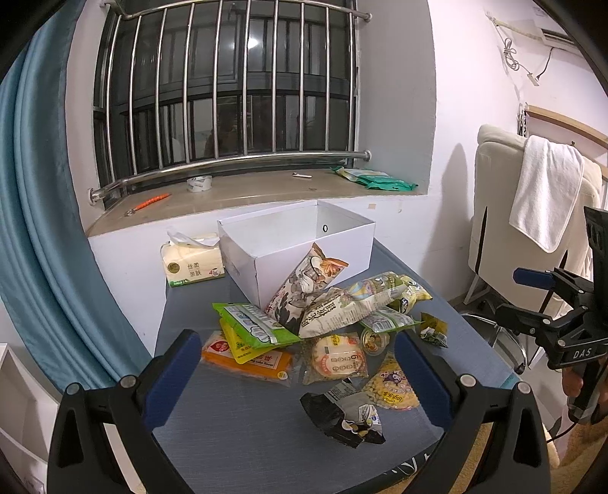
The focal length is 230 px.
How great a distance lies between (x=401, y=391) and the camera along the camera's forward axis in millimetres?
253

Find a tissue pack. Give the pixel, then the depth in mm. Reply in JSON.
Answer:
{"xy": [191, 262], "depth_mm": 465}

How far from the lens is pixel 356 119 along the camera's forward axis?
42.49 inches

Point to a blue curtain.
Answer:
(41, 227)

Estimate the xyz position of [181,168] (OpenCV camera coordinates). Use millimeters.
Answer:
(-499, -401, 834)

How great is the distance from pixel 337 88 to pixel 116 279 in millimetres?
1277

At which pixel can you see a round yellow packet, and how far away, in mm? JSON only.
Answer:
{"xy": [391, 387], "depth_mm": 262}

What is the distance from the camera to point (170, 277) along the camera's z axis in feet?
1.50

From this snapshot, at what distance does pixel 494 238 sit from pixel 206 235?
958mm

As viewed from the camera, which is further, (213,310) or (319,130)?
(319,130)

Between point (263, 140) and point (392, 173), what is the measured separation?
0.61 m

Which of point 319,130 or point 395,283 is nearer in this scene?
point 395,283

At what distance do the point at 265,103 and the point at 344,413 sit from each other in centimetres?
112.8

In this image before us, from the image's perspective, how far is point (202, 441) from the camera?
206 millimetres

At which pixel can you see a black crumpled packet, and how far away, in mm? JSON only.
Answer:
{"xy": [341, 416], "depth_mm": 198}

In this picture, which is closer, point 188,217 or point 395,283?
point 395,283

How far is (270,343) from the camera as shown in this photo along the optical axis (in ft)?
0.98

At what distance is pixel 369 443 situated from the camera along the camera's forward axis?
213 mm

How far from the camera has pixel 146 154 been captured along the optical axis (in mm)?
782

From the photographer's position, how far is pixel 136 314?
629 mm

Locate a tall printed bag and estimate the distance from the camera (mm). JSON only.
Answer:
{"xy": [304, 281], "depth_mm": 355}

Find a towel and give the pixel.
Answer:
(543, 190)

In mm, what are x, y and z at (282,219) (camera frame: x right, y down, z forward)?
(-43, -113, 595)
